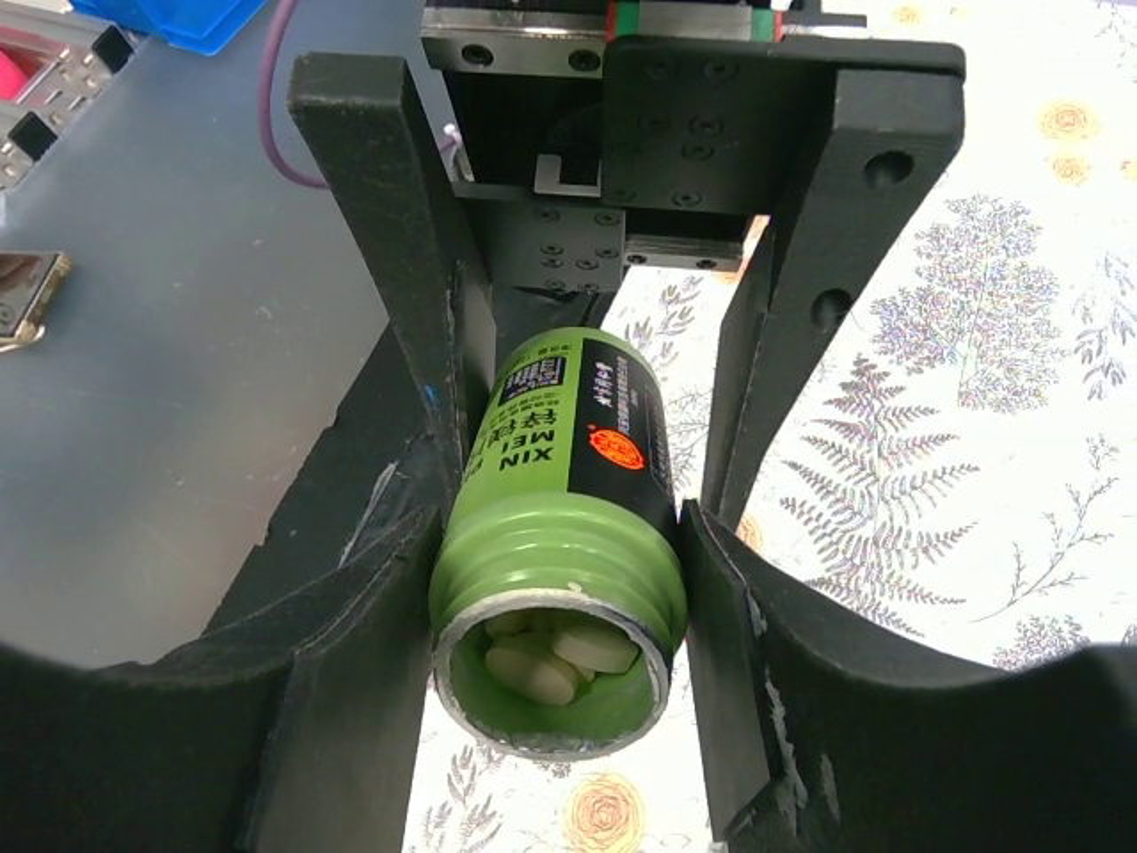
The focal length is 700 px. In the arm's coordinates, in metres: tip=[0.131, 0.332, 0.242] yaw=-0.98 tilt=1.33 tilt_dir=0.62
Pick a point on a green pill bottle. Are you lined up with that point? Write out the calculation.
Green pill bottle: at (558, 564)
Going straight down, the gripper lands at: (562, 523)
Gap right in the picture ≈ 0.004 m
Gap up in the picture ≈ -0.018 m
Picture right, in the arm's axes = (cos(yaw), sin(yaw)) = (cos(-0.98), sin(-0.98)) = (0.557, -0.830)
Picture up, in the arm's axes = (-sin(yaw), cos(yaw)) = (0.830, 0.557)
Move = gap right × picture right + gap up × picture up = 0.004 × (0.557, -0.830) + (-0.018) × (0.830, 0.557) = (-0.013, -0.013) m
Target = tip + move = (0.131, 0.332) + (-0.013, -0.013) = (0.118, 0.319) m
Length of the move = √((-0.013)² + (-0.013)²) = 0.018 m
Lined up (within 0.02 m)? 0.018 < 0.02, so yes
